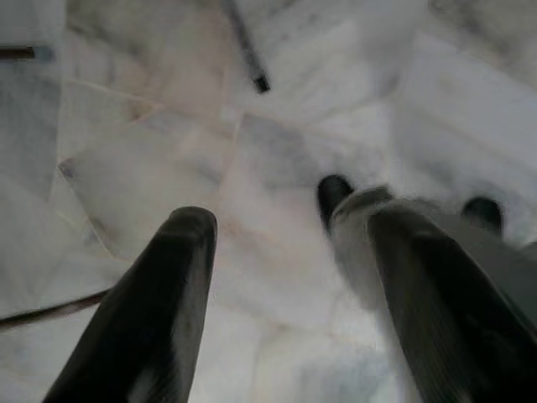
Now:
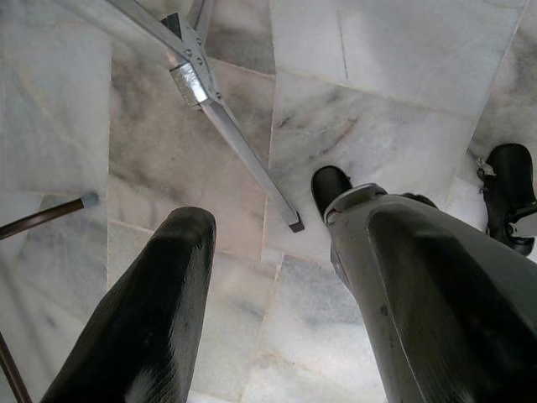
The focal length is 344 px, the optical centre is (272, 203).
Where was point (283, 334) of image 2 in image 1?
[240, 201]
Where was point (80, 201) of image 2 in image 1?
[31, 51]
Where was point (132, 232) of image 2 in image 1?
[87, 91]
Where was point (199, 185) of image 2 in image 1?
[159, 38]
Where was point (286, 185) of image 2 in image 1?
[249, 38]
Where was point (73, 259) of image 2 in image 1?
[22, 122]
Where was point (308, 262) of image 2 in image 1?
[268, 121]
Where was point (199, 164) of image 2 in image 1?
[160, 17]
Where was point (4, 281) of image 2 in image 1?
out of view
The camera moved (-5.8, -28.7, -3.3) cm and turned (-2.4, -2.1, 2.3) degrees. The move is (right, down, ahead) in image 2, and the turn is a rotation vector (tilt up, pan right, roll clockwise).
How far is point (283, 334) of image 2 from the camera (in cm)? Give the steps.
Match in image 1: (240, 201)
Lens distortion: small
Corrected for the turn = (240, 201) rotated by (2.4, 2.1, -2.3) degrees = (252, 188)
Parallax in y = 188 - 334 = -146 px
Pixels from centre = 188 - 203 = -15 px
Depth = (focal length * move down - pixels from centre * move ahead) / parallax = (344 * (-28.7) - (-15) * (-3.3)) / (-146) = (-9872.8 - 49.5) / (-146) = -9922.3 / (-146) = 68.0 cm
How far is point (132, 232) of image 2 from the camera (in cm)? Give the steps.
Match in image 1: (87, 91)
Lens distortion: small
Corrected for the turn = (87, 91) rotated by (2.4, 2.1, -2.3) degrees = (96, 84)
Parallax in y = 84 - 232 = -148 px
Pixels from centre = 84 - 203 = -119 px
Depth = (focal length * move down - pixels from centre * move ahead) / parallax = (344 * (-28.7) - (-119) * (-3.3)) / (-148) = (-9872.8 - 392.7) / (-148) = -10265.5 / (-148) = 69.4 cm
